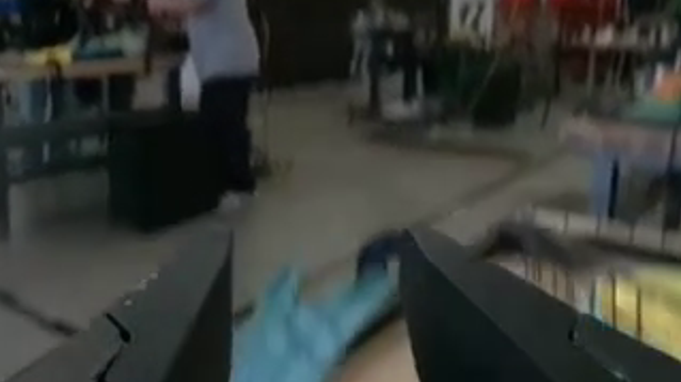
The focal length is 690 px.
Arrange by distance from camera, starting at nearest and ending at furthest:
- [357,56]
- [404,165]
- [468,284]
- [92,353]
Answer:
[92,353]
[468,284]
[404,165]
[357,56]

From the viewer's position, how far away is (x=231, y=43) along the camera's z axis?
3.49 meters

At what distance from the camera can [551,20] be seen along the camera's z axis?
5441mm

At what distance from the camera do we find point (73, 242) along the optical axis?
10.845ft

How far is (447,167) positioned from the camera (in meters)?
4.60

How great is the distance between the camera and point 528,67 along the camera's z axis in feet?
18.16

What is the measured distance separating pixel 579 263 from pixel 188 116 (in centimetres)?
292.3

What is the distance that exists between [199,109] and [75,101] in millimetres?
631

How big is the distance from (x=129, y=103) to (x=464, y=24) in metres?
3.01

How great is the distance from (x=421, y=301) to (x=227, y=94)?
364.2 centimetres

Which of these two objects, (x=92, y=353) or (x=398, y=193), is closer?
(x=92, y=353)

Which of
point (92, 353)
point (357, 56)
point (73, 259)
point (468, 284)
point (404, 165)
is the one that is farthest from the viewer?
point (357, 56)

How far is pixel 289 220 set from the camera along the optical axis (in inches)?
137.39

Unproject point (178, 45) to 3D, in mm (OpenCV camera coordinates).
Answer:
(-869, -776, 3590)

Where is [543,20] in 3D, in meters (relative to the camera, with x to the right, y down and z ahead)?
(1.550, -1.324, 5.443)

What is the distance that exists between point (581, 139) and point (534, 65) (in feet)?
13.07

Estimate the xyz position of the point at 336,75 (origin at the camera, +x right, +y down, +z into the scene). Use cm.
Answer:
(-4.6, -94.3, 562.9)

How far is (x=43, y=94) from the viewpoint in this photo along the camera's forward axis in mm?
3277

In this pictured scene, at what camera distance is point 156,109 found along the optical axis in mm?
3549

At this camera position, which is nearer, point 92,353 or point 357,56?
point 92,353

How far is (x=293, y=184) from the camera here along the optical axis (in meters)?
4.16

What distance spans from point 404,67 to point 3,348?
160.46 inches

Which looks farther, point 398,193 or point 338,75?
point 338,75
